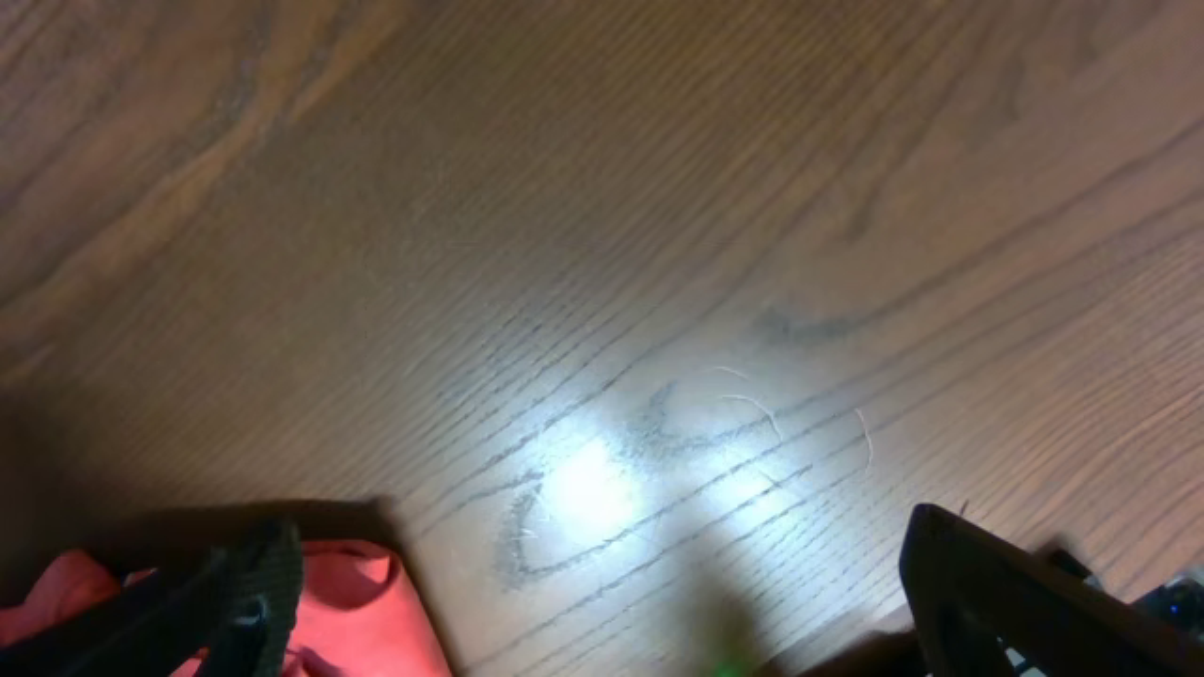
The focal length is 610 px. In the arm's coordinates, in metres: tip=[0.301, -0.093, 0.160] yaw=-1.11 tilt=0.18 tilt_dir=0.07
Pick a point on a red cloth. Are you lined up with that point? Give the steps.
Red cloth: at (362, 632)
Going straight down, the gripper lands at: (571, 313)
Error right in the image ≈ -0.096 m
Error up in the image ≈ -0.141 m
Image right, in the arm's axes = (cos(yaw), sin(yaw)) = (cos(-1.11), sin(-1.11)) = (0.445, -0.896)
Image up, in the arm's axes = (-sin(yaw), cos(yaw)) = (0.896, 0.445)
Move = error right * image right + error up * image up = -0.096 * (0.445, -0.896) + (-0.141) * (0.896, 0.445) = (-0.169, 0.023) m
Target = tip + move = (0.301, -0.093) + (-0.169, 0.023) = (0.132, -0.070) m
Distance to move = sqrt((-0.169)^2 + 0.023^2) = 0.171 m
Lined up (within 0.02 m)? 0.171 >= 0.02, so no
